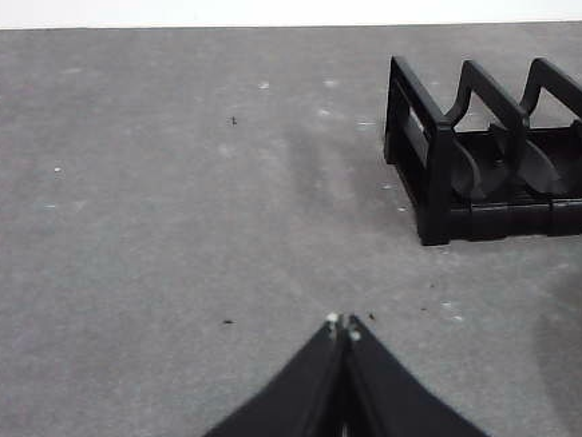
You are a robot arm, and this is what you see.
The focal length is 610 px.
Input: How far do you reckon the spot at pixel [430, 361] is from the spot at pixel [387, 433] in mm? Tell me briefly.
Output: About 211 mm apart.
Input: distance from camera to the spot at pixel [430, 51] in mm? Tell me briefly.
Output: It's roughly 667 mm from the lens.
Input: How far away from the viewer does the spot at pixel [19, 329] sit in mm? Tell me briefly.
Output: It's roughly 308 mm from the lens.
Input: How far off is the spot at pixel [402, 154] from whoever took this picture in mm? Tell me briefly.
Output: About 424 mm.
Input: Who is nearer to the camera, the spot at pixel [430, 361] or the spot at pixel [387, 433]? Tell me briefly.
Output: The spot at pixel [387, 433] is closest.
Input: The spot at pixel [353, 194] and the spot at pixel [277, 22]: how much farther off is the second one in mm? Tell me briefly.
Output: Close to 341 mm.
